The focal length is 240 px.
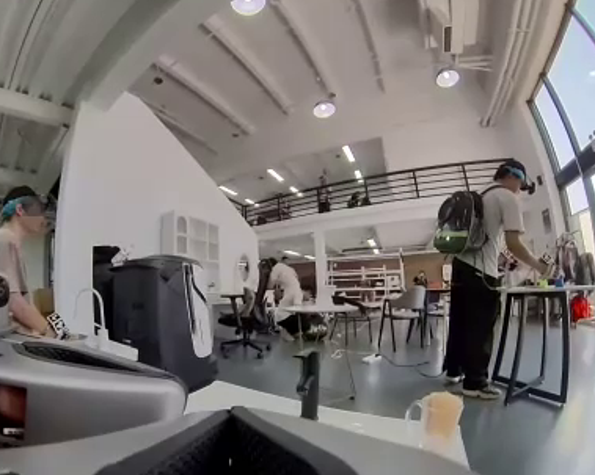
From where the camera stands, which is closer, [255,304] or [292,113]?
[255,304]

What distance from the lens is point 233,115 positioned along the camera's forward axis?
21.132 ft

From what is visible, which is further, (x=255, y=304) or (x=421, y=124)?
(x=421, y=124)

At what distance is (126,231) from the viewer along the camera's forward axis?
7.542 ft

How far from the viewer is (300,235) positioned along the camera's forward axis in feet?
22.596

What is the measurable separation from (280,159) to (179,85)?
346.1 cm

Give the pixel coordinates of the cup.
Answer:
[441, 414]

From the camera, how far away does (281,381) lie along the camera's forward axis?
5.811 feet

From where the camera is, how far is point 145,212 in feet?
8.581

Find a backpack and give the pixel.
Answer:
(459, 224)

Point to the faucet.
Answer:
(308, 384)

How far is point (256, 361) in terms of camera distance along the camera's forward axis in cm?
228.7

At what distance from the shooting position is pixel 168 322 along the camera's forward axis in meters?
1.366

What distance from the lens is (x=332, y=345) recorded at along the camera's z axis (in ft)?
9.743

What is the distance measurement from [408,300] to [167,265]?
259.1 cm

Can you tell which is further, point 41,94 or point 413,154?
point 413,154

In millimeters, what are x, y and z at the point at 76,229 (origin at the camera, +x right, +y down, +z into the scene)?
(-1481, -126, 1191)

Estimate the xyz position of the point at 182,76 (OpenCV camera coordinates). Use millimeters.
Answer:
(-2410, -3958, 4816)

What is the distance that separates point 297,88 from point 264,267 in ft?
18.369

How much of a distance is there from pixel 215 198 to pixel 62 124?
2.691m
